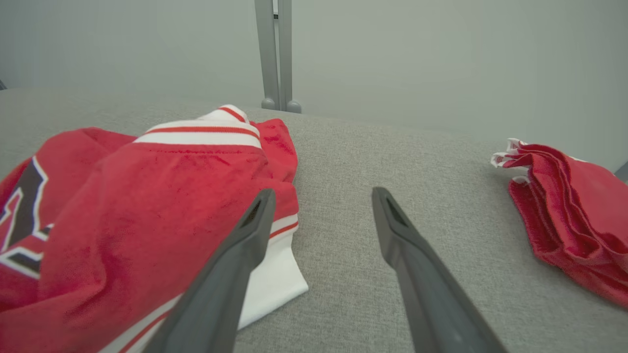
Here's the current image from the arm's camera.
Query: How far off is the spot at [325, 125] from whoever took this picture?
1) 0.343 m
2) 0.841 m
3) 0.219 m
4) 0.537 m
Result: 1)
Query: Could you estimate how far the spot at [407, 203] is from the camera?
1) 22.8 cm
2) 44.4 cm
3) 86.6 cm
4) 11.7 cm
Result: 1)
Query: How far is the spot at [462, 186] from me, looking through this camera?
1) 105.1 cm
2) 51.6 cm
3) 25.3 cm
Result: 3)
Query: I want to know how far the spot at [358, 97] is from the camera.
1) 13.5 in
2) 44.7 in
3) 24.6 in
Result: 3)
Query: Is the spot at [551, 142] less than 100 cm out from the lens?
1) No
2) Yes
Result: 2)
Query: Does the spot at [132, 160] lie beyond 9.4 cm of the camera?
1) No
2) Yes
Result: 2)
